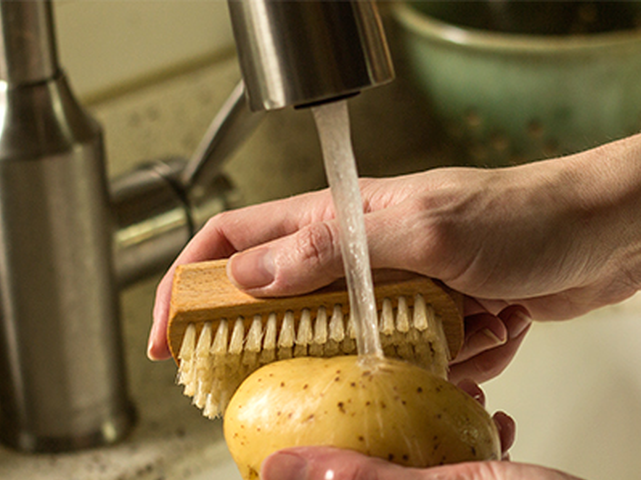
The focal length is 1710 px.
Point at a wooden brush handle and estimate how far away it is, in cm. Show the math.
Position in the image: (235, 302)
Edges: (171, 299), (460, 299)
Span in pixels = 460 − 171 = 289 px
Physical span ≈ 11.0 cm
Distance = focal length × physical span / span in pixels = 1710 × 11.0 / 289 = 65.1 cm
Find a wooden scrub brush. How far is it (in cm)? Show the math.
Position in the image: (296, 328)
Edges: (167, 334), (460, 315)
Span in pixels = √((460 − 167)² + (334 − 315)²) = 294 px
Physical span ≈ 11.1 cm
Distance = focal length × physical span / span in pixels = 1710 × 11.1 / 294 = 64.6 cm
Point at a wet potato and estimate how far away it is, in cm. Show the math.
Position in the image: (354, 424)
Edges: (225, 440), (492, 421)
Span in pixels = √((492 − 225)² + (440 − 421)²) = 268 px
Physical span ≈ 9.6 cm
Distance = focal length × physical span / span in pixels = 1710 × 9.6 / 268 = 61.3 cm
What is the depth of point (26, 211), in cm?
75.5
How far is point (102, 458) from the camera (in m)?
0.822
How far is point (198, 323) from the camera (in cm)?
64.7
